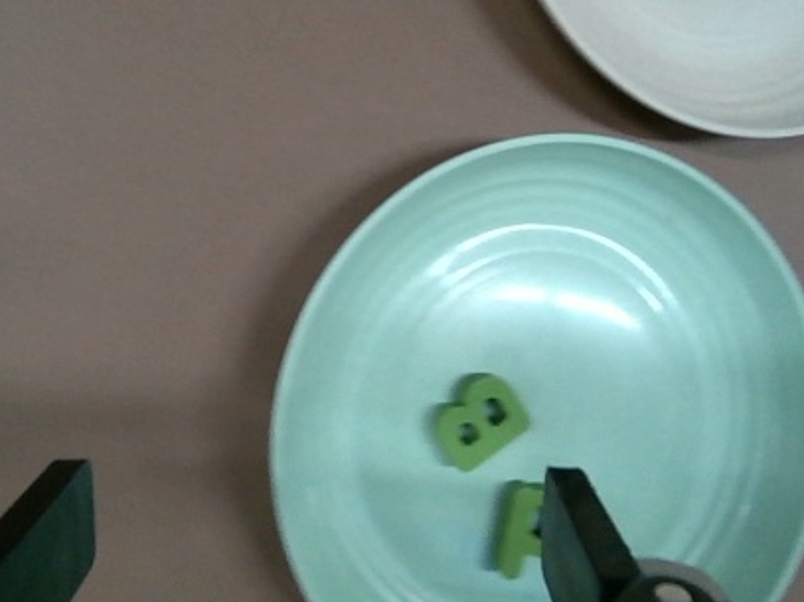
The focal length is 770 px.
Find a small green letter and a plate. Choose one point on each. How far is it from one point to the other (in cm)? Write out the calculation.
Small green letter: at (486, 421), depth ~ 26.1 cm
Plate: at (583, 273), depth ~ 27.7 cm
Offset in the image plane ~ 6.2 cm
Depth offset = 27.7 - 26.1 = 1.6 cm
Straight-line distance = sqrt(offset in the image plane**2 + depth offset**2) = sqrt(6.2**2 + 1.6**2) = 6.4 cm
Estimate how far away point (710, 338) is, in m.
0.28
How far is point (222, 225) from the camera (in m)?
0.25
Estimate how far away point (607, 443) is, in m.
0.28
